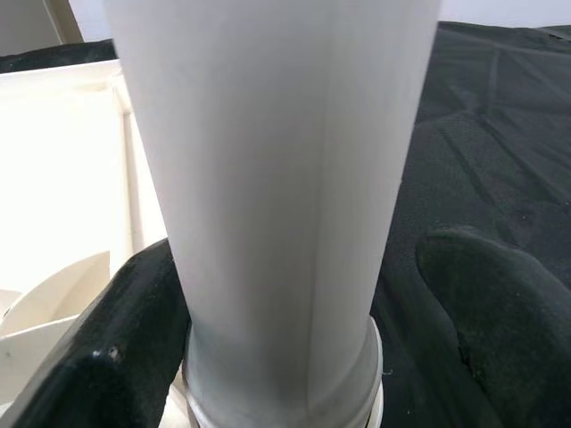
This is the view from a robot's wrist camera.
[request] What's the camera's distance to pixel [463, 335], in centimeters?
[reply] About 7.6cm.
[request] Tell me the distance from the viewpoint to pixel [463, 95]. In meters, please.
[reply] About 0.327m.
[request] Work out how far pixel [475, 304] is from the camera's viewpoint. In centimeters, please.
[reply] About 7.3cm.
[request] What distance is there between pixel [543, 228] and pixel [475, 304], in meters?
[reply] About 0.156m.
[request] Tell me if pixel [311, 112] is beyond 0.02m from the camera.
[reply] Yes.
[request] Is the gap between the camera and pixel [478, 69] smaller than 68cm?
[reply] Yes.
